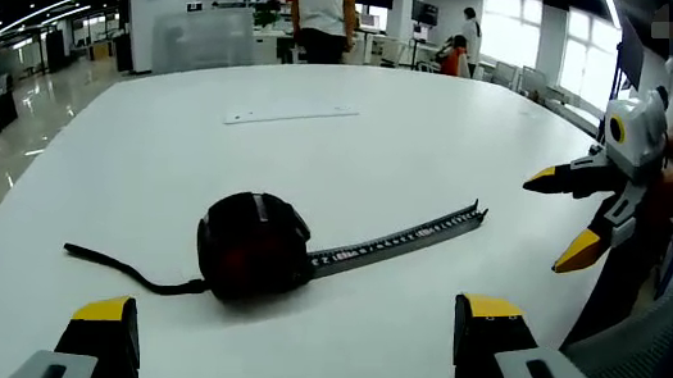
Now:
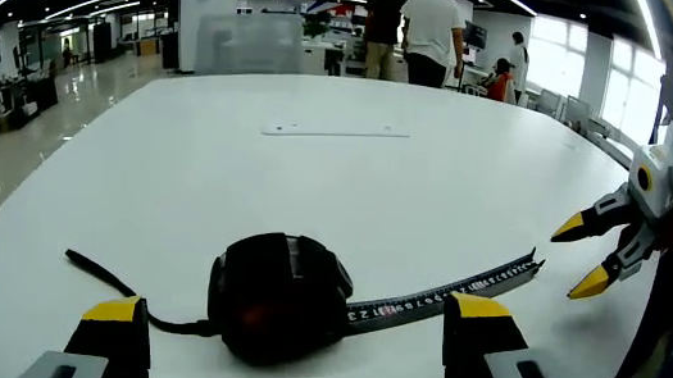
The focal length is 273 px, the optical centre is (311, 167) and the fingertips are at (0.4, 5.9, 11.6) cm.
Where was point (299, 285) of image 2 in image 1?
[266, 228]
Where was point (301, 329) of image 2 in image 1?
[275, 271]
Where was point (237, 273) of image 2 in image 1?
[218, 226]
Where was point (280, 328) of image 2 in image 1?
[258, 270]
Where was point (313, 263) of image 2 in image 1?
[278, 210]
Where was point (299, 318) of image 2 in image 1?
[272, 258]
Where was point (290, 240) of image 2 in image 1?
[256, 196]
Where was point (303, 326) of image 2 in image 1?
[276, 266]
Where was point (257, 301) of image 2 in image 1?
[236, 246]
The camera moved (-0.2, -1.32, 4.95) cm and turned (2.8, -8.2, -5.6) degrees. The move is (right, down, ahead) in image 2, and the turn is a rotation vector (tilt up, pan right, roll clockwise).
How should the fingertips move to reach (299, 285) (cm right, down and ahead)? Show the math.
Same point in image 1: (266, 228)
Lens distortion: too large to triangulate
Depth ≈ 13.6 cm
Right of the camera ≈ -0.7 cm
Down from the camera ≈ 6.3 cm
From the fingertips = (right, down, depth) - fingertips = (-0.7, 6.3, 13.6) - (0.4, 5.9, 11.6) = (-1.1, 0.4, 2.0) cm
Is that point where the fingertips would close? no
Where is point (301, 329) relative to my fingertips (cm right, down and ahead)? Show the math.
Same point in image 1: (275, 271)
Lens distortion: too large to triangulate
Depth ≈ 15.1 cm
Right of the camera ≈ -0.6 cm
Down from the camera ≈ 10.3 cm
From the fingertips = (right, down, depth) - fingertips = (-0.6, 10.3, 15.1) - (0.4, 5.9, 11.6) = (-1.0, 4.4, 3.5) cm
Is that point where the fingertips would close? no
